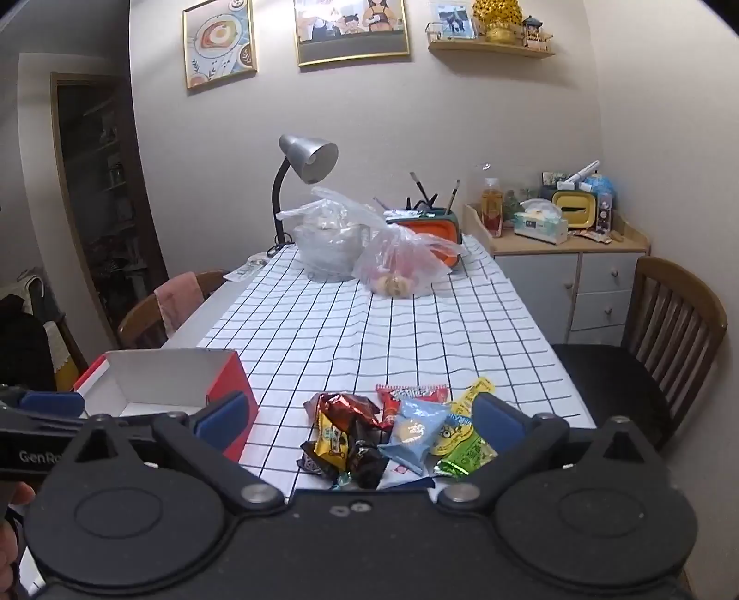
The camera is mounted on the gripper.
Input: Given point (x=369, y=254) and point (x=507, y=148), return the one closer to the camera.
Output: Point (x=369, y=254)
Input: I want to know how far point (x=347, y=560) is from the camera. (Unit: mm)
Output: 41 mm
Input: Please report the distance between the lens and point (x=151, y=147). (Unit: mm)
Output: 1104 mm
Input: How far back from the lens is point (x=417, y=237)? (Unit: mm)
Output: 705 mm
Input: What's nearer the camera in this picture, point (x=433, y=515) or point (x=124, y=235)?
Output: Point (x=433, y=515)
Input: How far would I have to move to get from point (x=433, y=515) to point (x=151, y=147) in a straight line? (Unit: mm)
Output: 1557 mm
